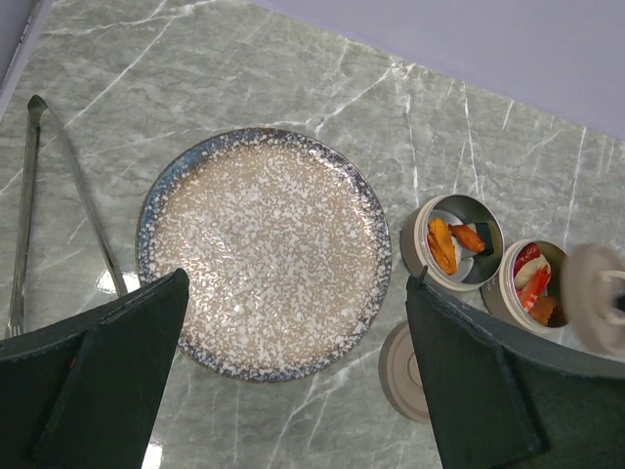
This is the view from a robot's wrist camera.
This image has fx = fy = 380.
the spot at pixel x=502, y=62 depth: 0.54 metres
camera range to the spot at pixel x=595, y=288: 0.38 metres
the spot at pixel x=443, y=21 distance from viewpoint: 0.49 metres
